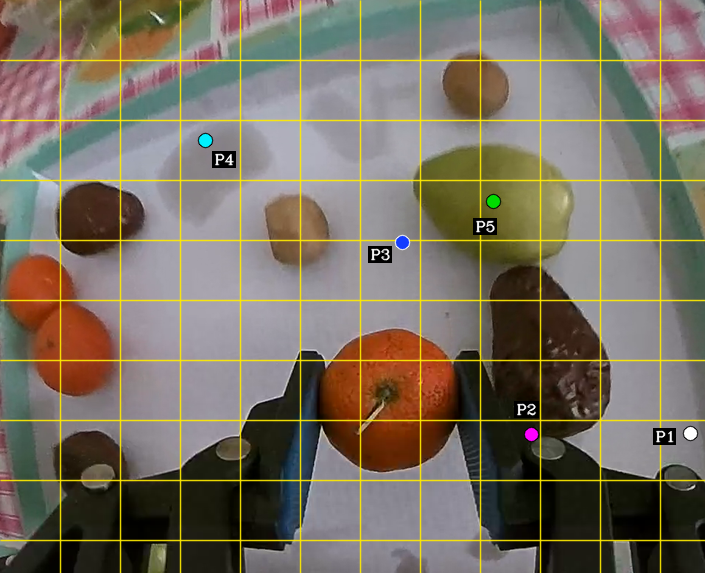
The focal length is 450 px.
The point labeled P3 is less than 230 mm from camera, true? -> yep
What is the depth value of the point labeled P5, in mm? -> 125 mm
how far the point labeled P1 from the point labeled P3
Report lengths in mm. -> 131 mm
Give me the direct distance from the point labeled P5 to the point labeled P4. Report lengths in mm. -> 138 mm
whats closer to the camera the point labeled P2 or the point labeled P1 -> the point labeled P2
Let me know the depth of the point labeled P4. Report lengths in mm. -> 196 mm
